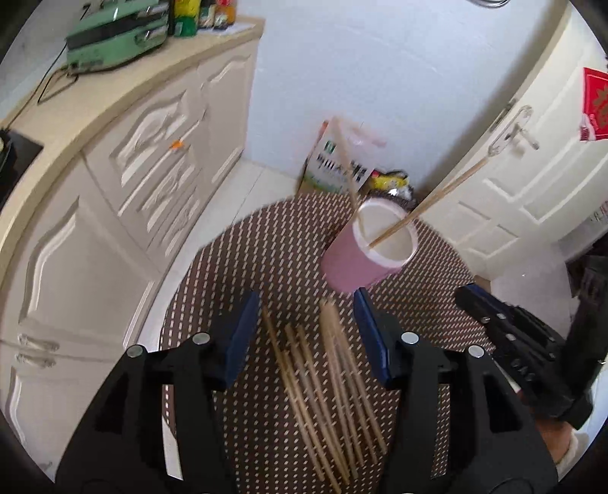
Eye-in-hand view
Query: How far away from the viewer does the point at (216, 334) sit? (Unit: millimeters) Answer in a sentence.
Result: It's roughly 80mm from the lens.
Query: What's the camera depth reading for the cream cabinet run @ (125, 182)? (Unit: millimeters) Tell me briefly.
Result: Somewhere near 439mm.
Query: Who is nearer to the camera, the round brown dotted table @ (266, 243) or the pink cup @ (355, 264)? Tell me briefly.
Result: Looks like the pink cup.
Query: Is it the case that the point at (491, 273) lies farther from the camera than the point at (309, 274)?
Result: Yes
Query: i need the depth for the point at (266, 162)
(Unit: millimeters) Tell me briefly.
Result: Somewhere near 1269mm.
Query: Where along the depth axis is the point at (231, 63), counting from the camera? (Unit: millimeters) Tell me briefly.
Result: Maybe 630mm.
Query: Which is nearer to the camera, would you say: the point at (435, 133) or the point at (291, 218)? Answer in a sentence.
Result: It's the point at (291, 218).
